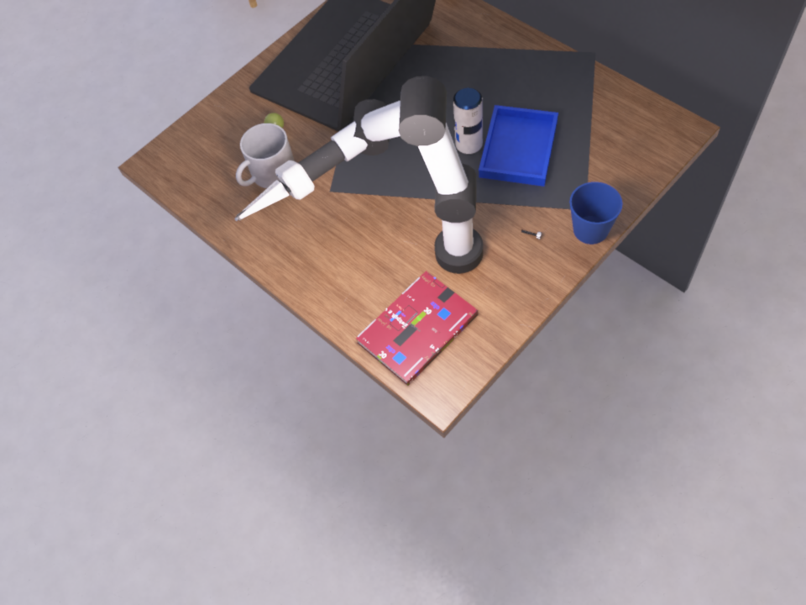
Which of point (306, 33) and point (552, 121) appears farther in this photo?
point (306, 33)

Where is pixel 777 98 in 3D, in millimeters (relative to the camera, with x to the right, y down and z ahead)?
(1243, -675, 2735)

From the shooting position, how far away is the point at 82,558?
2191 mm

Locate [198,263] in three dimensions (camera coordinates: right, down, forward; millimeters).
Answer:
(-649, -124, 2621)

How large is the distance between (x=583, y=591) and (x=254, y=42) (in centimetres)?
222.4

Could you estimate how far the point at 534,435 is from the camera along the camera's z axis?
2.24 meters

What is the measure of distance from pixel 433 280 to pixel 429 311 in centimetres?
6.3

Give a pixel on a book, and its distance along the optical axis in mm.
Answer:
(416,328), 1422 mm

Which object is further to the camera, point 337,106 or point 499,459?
point 499,459

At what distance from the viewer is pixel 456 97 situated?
4.980ft

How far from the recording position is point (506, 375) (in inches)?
92.05

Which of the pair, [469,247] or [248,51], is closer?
[469,247]

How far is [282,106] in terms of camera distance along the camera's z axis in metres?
1.72

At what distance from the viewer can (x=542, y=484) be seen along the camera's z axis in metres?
2.18

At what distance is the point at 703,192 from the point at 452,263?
903 mm

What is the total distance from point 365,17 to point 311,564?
1348 mm

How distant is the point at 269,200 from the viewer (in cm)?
143.6

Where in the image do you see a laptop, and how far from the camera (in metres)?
(323,51), 1.779 metres

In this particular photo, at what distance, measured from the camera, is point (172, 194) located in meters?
1.64
